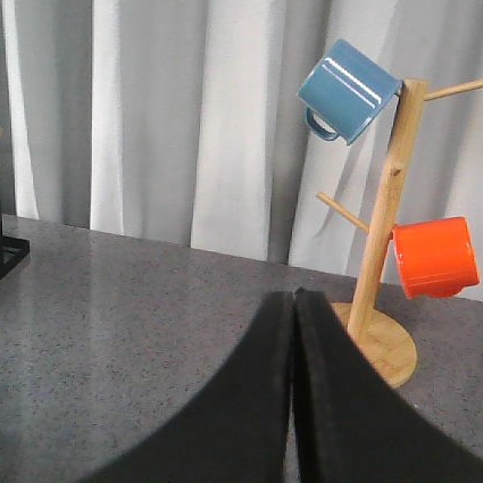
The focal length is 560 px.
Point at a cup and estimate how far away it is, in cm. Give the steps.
Position in the image: (347, 88)
Opposite edges: (311, 70), (372, 118)
Apparent size = √((372 − 311)² + (118 − 70)²) = 78 px
Real size ≈ 6.6 cm
Depth = focal length × real size / apparent size = 560 × 6.6 / 78 = 47.4 cm
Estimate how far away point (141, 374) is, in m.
0.521
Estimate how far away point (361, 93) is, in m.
0.469
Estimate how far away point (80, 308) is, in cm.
59.5
